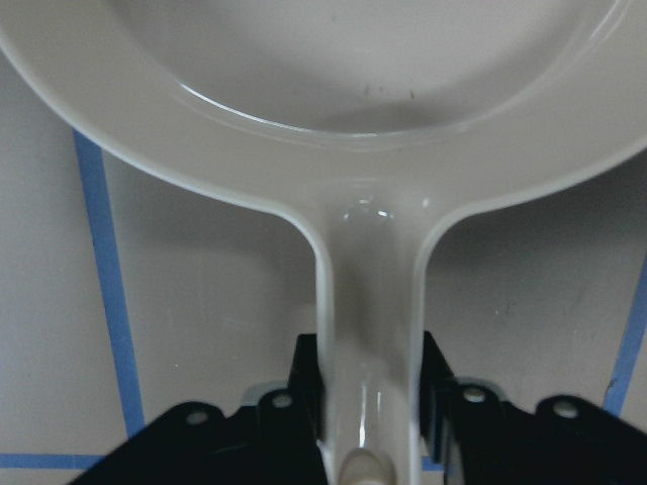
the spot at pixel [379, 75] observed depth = 17.2 cm
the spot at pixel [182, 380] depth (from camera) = 22.4 cm
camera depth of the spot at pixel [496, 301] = 21.3 cm
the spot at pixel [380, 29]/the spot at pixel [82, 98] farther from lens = The spot at pixel [380, 29]
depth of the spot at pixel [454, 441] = 9.5 cm
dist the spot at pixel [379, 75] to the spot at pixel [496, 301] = 11.2 cm
